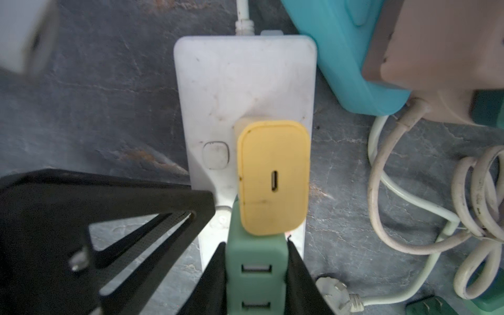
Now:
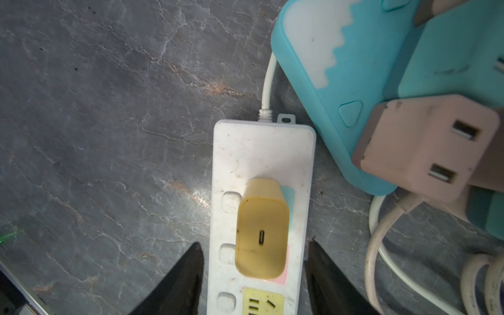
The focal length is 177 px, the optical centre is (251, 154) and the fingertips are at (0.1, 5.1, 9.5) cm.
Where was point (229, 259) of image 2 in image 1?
[223, 223]
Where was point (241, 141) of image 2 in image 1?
[217, 67]
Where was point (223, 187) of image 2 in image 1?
[201, 137]
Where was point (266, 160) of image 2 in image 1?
[256, 90]
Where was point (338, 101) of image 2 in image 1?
out of view
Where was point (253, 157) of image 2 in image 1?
[237, 88]
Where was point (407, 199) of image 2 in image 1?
[409, 115]
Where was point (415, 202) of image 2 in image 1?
[417, 116]
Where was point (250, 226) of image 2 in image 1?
[257, 169]
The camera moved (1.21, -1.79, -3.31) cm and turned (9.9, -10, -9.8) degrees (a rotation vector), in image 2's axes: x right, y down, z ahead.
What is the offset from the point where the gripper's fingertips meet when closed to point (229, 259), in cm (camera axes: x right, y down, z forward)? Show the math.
Match in image 1: (223, 223)
Lens distortion: small
With the camera's turn undone = (223, 223) rotated by (-9.9, 10, 9.8) degrees = (238, 256)
Parallax in x = 238 - 229 = 9 px, too small to triangulate
Estimated depth ≈ 14.6 cm
Right of the camera ≈ -1.8 cm
Down from the camera ≈ 8.1 cm
Offset = (right, down, depth) - fingertips = (-1.8, 8.1, 14.6) - (0.1, 5.1, 9.5) = (-1.9, 3.0, 5.1) cm
Between the fingers? no
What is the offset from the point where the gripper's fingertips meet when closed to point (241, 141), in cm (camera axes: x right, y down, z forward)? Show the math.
Match in image 1: (217, 67)
Lens distortion: small
With the camera's turn undone = (217, 67) rotated by (-9.9, 10, 9.8) degrees = (261, 101)
Parallax in y = 101 - 141 = -40 px
Pixels from centre = 101 - 154 = -53 px
Depth = (focal length × move down - pixels from centre × move ahead) / parallax = (177 × (-1.79) - (-53) × (-3.31)) / (-40) = (-316.83 - 175.43) / (-40) = -492.26 / (-40) = 12.3 cm
Right of the camera = (x - centre x) × depth / focal length = (241 - 251) × 12.3 / 177 = -0.7 cm
Down from the camera = (y - centre y) × depth / focal length = (141 - 154) × 12.3 / 177 = -0.9 cm
Offset = (right, down, depth) - fingertips = (-0.7, -0.9, 12.3) - (0.1, 5.1, 9.5) = (-0.8, -6.0, 2.8) cm
Between the fingers? no
